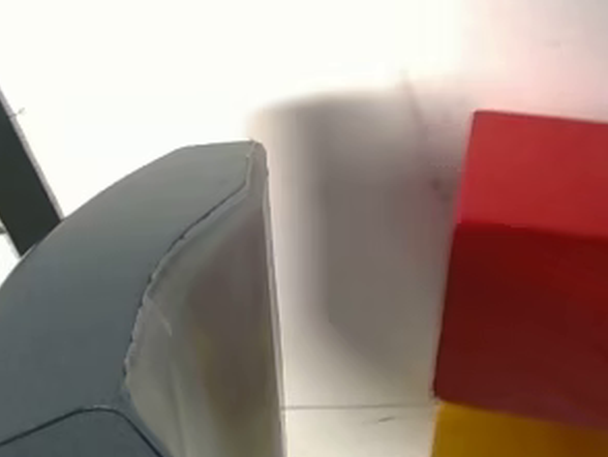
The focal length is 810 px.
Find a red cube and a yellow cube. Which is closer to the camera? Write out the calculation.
Red cube: at (586, 265), depth ≈ 12.3 cm
Yellow cube: at (540, 451), depth ≈ 14.8 cm
Depths: 12.3 < 14.8
Answer: red cube
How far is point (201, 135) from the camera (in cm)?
17.8
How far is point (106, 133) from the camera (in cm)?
18.5
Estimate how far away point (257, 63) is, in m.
0.165
